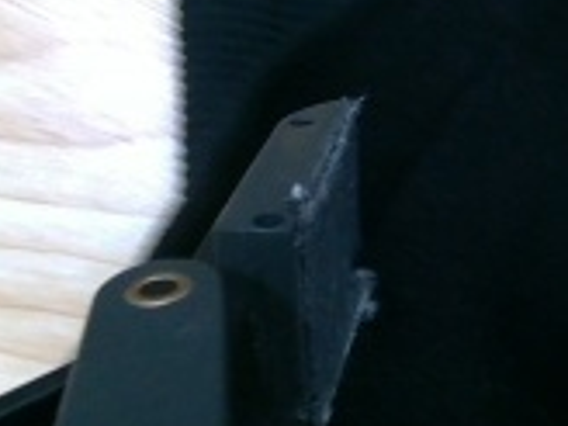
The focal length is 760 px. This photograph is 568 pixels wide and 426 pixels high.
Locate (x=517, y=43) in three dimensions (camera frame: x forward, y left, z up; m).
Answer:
(0.150, -0.049, 0.035)

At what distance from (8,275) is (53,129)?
29 millimetres

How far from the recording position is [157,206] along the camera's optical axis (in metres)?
0.146

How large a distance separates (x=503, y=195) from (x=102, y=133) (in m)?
0.077

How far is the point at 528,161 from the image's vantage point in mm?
133

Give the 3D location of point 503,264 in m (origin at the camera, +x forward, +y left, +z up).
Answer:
(0.122, -0.036, -0.009)

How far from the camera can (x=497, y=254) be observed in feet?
0.403

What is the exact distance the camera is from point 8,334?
0.139m

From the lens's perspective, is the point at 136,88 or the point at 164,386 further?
the point at 136,88

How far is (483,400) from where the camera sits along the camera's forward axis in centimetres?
10.8

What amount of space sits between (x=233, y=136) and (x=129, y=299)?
2.97 inches

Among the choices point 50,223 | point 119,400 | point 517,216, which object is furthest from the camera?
point 50,223

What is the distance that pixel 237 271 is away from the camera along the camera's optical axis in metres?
0.077

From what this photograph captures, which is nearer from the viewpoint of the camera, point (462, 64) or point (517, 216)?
point (517, 216)

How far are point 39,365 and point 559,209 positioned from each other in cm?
9.0

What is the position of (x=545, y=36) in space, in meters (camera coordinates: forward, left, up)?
(0.150, -0.055, 0.037)

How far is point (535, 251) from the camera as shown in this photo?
0.402 feet

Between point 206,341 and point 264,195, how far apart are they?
0.022 metres

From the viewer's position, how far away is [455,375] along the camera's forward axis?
0.363ft

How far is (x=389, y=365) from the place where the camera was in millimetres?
113

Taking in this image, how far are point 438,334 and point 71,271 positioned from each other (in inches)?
2.59

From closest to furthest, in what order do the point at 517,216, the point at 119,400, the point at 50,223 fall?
the point at 119,400 < the point at 517,216 < the point at 50,223

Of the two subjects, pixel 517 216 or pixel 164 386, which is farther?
pixel 517 216
